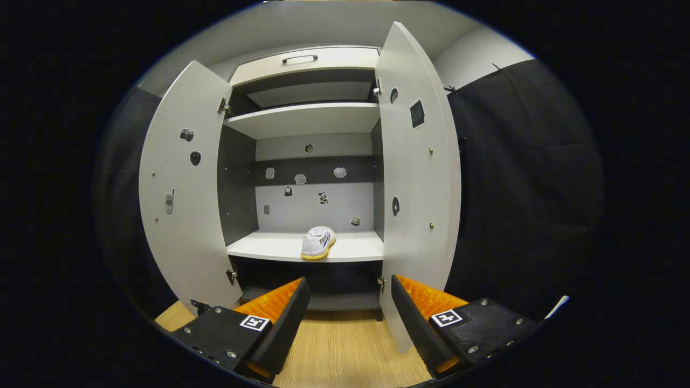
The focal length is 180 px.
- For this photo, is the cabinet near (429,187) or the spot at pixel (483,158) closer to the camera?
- The cabinet near (429,187).
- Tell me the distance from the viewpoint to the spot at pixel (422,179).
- 209 mm.
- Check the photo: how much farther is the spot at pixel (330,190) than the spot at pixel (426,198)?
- 460 mm.
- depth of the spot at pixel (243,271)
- 488 mm.
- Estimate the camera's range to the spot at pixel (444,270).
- 151 mm.
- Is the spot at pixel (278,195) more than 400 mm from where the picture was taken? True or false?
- True.
